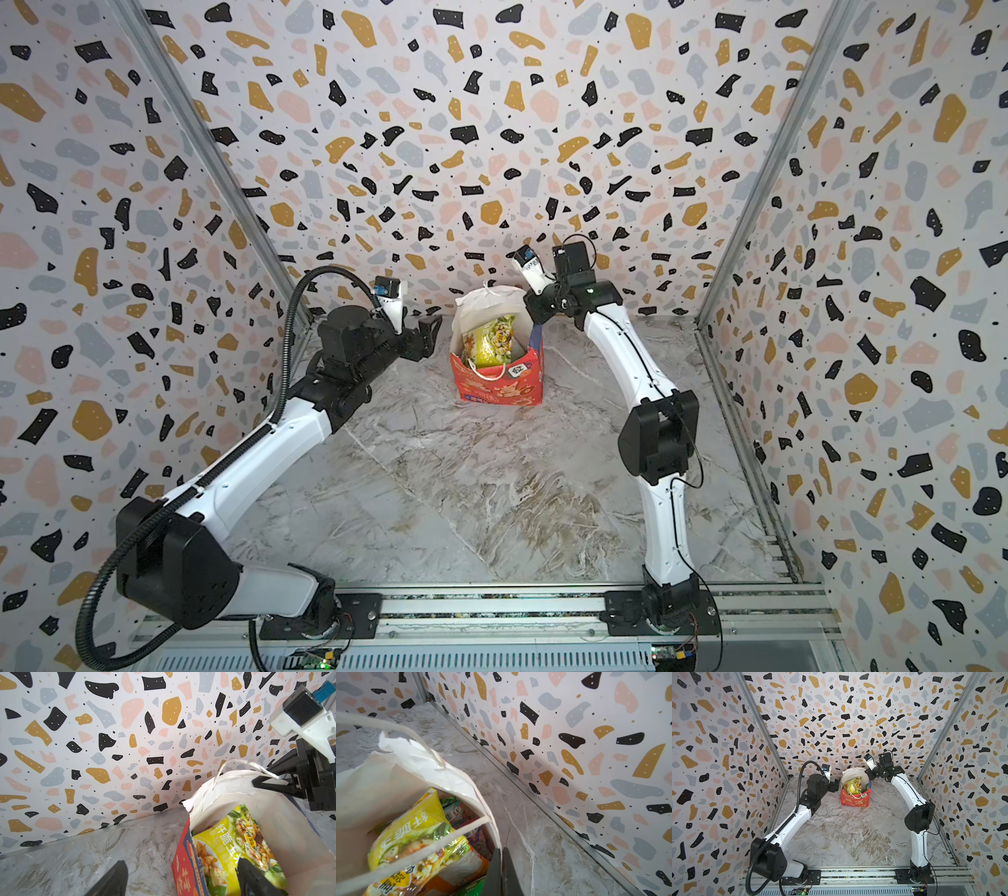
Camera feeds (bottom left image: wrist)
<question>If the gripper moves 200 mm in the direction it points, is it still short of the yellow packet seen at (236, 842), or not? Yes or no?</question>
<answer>no</answer>
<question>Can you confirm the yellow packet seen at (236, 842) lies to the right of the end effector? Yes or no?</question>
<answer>yes</answer>
